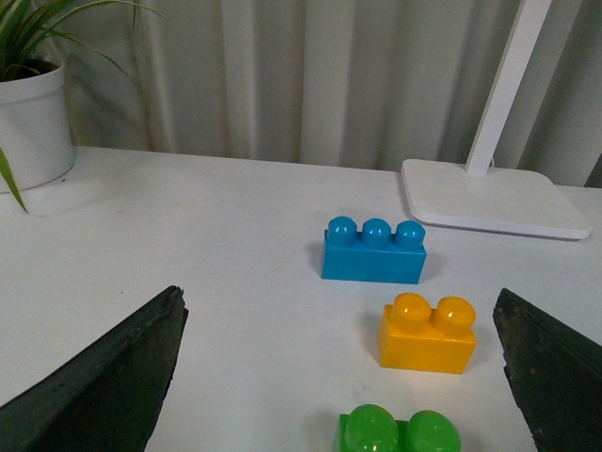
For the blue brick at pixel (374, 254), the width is 0.062 m.
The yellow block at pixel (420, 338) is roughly 0.067 m across.
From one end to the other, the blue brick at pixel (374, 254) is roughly 0.095 m.
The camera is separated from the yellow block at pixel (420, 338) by 0.267 m.
